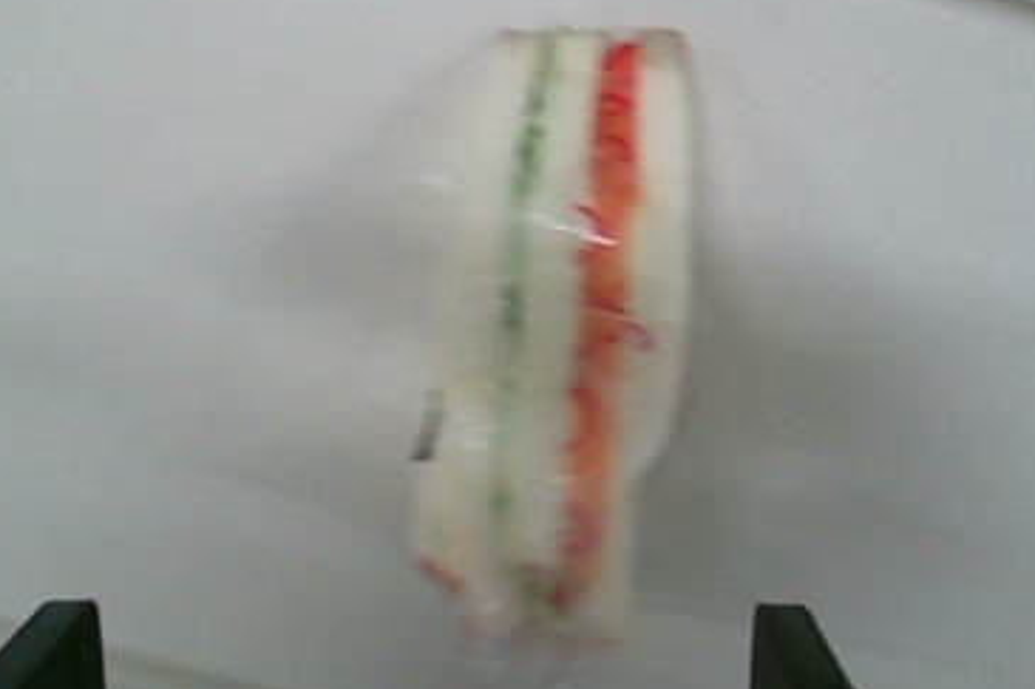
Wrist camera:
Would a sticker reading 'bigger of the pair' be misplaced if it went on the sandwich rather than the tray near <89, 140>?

yes

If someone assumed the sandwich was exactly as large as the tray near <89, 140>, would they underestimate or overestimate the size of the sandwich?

overestimate

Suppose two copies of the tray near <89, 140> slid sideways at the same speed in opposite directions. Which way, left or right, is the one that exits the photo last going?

right

